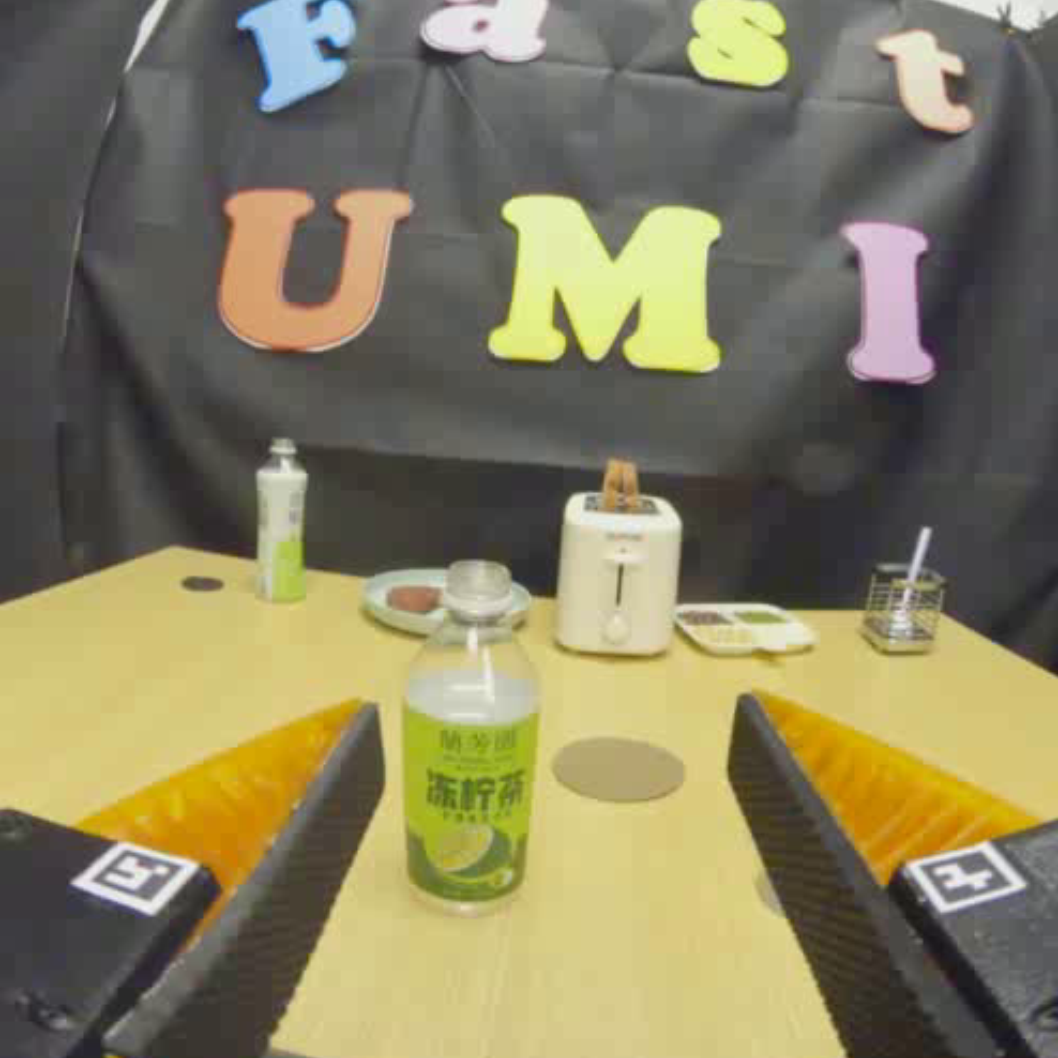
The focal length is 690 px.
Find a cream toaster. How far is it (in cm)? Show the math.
Pixel: (620, 575)
Endpoints: (560, 569), (678, 577)
Span in the image = sqrt((678 - 560)**2 + (577 - 569)**2) = 118 px
True span ~ 12.3 cm
Depth = focal length * true span / span in the image = 690 * 12.3 / 118 = 71.9 cm
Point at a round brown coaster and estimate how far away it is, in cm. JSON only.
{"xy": [620, 772], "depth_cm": 43.6}
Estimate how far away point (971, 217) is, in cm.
99.8
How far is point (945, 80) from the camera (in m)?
1.014
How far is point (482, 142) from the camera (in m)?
1.022
